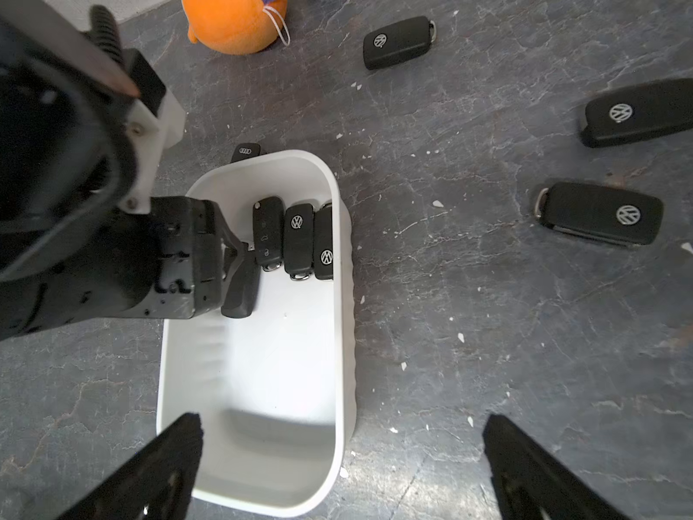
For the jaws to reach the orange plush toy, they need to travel 11.7 centimetres to the left, 15.4 centimetres up and 29.8 centimetres forward.
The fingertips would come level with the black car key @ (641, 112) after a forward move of 16.1 centimetres.
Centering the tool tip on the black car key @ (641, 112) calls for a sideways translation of 20.2 centimetres to the right.
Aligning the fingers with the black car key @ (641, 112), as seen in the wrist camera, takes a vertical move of 8.3 centimetres up.
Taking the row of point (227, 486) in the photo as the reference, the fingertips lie above it.
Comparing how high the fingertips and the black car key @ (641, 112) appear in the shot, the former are lower.
